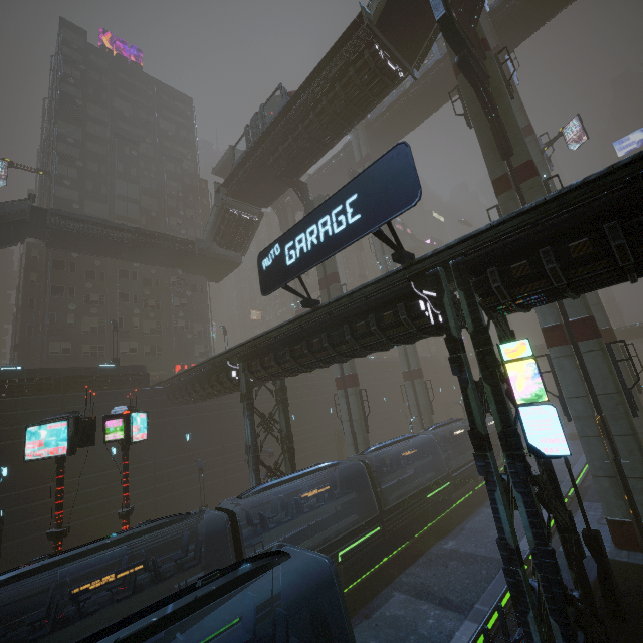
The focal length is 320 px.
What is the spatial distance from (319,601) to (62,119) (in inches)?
2113

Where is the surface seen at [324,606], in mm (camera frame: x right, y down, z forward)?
(57, 6489, 7324)

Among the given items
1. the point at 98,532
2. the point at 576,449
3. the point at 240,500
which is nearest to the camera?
the point at 98,532

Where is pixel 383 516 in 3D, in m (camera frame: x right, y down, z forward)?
(3.36, 10.63, 17.48)

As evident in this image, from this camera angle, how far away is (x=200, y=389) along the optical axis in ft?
75.6

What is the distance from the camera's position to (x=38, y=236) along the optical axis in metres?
29.7

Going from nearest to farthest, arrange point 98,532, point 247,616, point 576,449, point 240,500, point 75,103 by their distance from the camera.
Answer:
1. point 247,616
2. point 98,532
3. point 240,500
4. point 576,449
5. point 75,103

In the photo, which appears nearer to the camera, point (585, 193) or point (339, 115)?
point (585, 193)

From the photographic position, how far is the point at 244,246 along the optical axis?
35562 millimetres

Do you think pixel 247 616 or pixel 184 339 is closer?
pixel 247 616

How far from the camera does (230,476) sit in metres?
30.1

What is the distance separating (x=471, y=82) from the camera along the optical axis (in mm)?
18078

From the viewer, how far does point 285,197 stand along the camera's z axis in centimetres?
5109

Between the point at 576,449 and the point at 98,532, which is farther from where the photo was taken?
the point at 576,449

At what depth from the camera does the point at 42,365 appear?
31.4 meters

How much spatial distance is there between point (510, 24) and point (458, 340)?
39634 millimetres

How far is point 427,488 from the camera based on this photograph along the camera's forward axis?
20.9 m

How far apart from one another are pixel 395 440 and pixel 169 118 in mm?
57678

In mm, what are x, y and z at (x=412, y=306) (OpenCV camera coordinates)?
(3168, -508, 11203)

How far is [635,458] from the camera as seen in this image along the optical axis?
1402 centimetres

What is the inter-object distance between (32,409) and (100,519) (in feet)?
30.2

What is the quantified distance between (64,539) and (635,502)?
32.7 metres

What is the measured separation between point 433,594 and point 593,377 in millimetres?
12637
